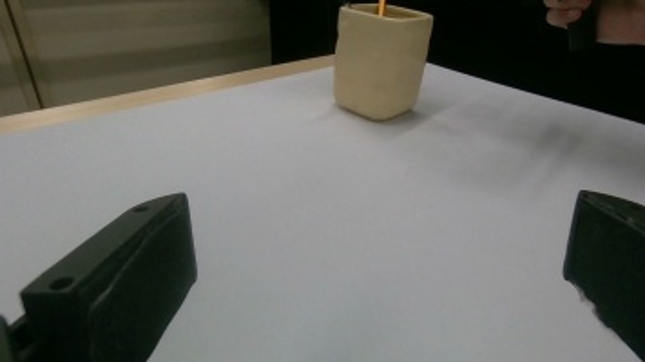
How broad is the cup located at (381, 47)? 9.6 cm
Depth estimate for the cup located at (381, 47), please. 39.2 cm
